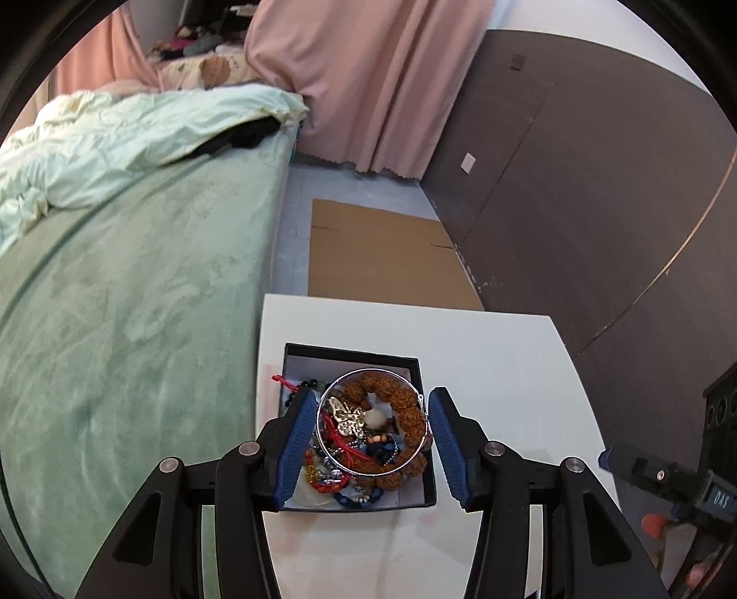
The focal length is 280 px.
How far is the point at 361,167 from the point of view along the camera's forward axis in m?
1.46

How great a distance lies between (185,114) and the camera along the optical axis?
46.0 centimetres

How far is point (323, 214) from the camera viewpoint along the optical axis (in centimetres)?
118.9

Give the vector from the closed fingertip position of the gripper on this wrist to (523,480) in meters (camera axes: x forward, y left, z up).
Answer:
(-0.070, -0.042, -0.009)

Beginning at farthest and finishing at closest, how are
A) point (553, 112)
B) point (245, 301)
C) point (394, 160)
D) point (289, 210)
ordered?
1. point (394, 160)
2. point (289, 210)
3. point (553, 112)
4. point (245, 301)

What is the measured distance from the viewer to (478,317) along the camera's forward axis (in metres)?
0.36

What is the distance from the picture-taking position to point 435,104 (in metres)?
1.17

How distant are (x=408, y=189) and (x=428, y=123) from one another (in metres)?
0.44

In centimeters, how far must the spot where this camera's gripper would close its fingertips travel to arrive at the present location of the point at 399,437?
8.9

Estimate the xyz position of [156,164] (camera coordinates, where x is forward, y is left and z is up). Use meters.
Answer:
(0.376, 0.424, 0.308)

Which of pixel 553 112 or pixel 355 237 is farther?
pixel 355 237

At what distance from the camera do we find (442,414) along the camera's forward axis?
0.330 feet

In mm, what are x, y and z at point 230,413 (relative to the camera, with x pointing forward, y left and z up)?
(210, 119, -79)

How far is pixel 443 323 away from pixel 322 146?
4.751 feet

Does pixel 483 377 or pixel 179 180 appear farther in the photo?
pixel 179 180

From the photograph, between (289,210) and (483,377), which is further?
(289,210)

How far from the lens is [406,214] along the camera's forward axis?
139.4 centimetres

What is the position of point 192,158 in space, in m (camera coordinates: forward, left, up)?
(0.424, 0.364, 0.331)

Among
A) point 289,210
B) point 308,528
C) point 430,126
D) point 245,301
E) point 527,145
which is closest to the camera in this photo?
point 308,528

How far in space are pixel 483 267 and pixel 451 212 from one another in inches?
15.99

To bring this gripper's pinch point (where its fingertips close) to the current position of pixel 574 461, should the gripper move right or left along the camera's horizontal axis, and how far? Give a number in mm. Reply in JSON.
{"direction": "right", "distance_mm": 63}

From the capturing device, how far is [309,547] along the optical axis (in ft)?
0.52

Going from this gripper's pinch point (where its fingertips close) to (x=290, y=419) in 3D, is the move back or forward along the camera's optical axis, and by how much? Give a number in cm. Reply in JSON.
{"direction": "back", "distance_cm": 4.0}

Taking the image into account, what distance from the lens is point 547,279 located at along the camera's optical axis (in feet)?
2.57

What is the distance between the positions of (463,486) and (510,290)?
1021 millimetres

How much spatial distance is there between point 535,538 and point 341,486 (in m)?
0.22

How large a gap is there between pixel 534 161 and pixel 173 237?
43.22 inches
